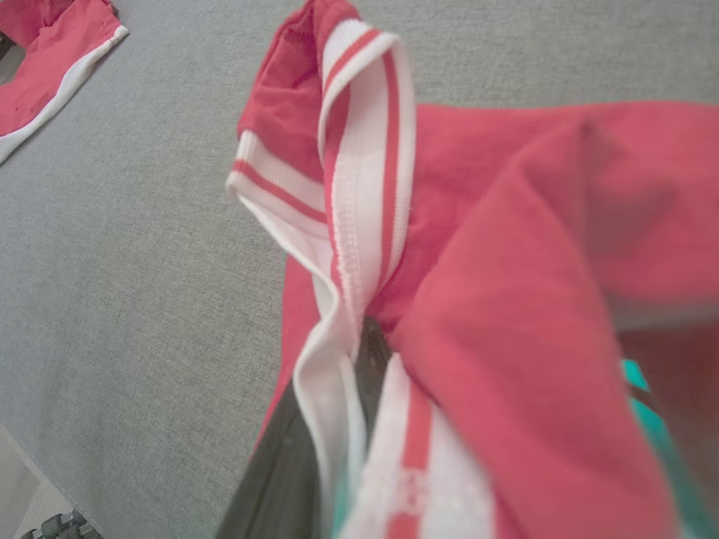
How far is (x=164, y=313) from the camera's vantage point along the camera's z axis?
18.4 cm

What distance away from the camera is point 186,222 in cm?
19.9

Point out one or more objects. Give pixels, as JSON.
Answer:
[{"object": "folded layers", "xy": [534, 263]}]

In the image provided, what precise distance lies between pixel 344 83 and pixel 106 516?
8.97 inches

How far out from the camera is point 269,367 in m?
0.150

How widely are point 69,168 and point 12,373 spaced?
15.7 centimetres

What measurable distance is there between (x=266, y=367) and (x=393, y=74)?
0.379 feet

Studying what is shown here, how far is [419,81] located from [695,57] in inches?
3.83

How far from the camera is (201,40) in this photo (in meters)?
0.268

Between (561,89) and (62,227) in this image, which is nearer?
(561,89)

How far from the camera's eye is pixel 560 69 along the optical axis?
0.149 meters

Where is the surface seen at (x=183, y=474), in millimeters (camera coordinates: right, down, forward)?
(-79, 92, 154)

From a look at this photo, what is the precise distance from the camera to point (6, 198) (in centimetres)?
31.1

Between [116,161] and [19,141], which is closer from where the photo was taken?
[116,161]

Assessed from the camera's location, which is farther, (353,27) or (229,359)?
(229,359)

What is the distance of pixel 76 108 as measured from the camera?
0.313 meters

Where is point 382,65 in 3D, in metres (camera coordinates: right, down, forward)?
(0.006, -0.052, 0.099)

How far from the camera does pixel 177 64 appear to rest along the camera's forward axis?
26.8 cm
